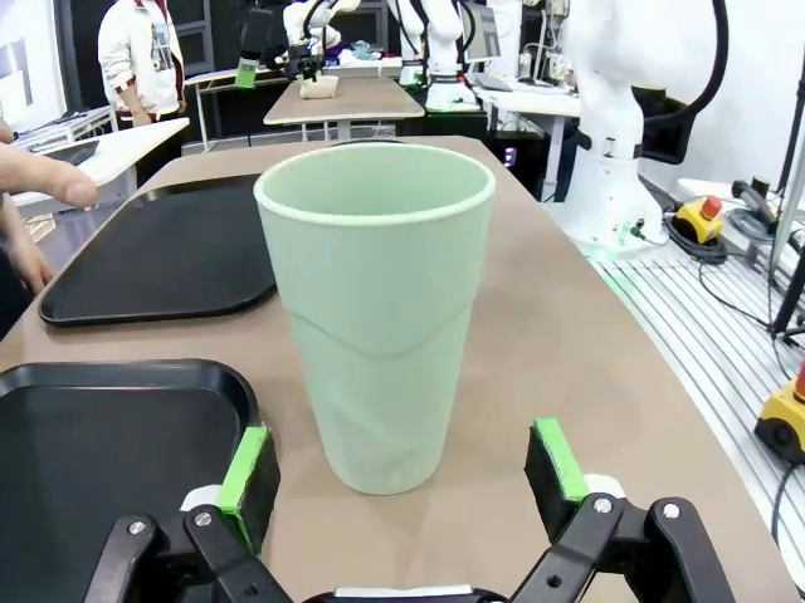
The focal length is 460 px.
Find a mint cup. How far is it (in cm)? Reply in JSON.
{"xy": [375, 226], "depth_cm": 12.4}
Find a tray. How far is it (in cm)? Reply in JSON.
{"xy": [183, 251], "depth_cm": 44.2}
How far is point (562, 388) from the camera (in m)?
0.284
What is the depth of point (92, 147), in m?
0.922
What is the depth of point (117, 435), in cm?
24.1
